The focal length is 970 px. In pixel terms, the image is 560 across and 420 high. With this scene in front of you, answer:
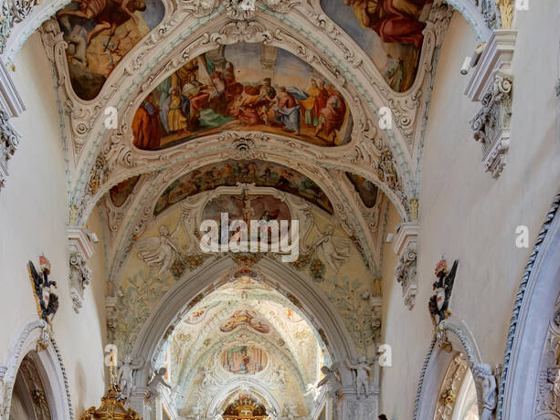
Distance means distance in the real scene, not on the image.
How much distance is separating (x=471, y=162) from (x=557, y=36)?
9.83ft

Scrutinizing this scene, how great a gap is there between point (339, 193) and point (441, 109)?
5.79m

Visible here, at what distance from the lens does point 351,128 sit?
17.4 metres

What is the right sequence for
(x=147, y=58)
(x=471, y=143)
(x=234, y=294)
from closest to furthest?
(x=471, y=143) < (x=147, y=58) < (x=234, y=294)

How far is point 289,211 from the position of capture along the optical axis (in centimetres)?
2142

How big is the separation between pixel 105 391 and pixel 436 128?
8867 millimetres

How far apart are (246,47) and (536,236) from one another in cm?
823

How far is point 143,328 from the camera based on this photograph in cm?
2077

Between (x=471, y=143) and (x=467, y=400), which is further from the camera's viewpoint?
(x=467, y=400)

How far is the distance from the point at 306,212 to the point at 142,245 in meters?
3.65

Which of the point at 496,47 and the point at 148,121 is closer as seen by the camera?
the point at 496,47

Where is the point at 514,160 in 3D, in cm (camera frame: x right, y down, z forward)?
(251, -53, 1050)

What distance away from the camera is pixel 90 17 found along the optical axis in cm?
1444

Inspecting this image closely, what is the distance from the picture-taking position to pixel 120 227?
1965 centimetres

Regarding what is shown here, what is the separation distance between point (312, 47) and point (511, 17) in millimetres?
4594

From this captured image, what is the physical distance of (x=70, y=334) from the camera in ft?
52.1

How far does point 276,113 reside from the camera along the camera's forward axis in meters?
18.0

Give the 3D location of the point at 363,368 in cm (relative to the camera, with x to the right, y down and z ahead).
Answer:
(175, 335, 2028)

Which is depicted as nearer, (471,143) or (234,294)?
(471,143)

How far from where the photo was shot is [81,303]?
54.7ft

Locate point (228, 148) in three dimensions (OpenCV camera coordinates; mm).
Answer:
(-991, -1179, 18739)

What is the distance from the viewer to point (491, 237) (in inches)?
438

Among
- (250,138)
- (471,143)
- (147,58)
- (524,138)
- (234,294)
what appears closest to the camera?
(524,138)
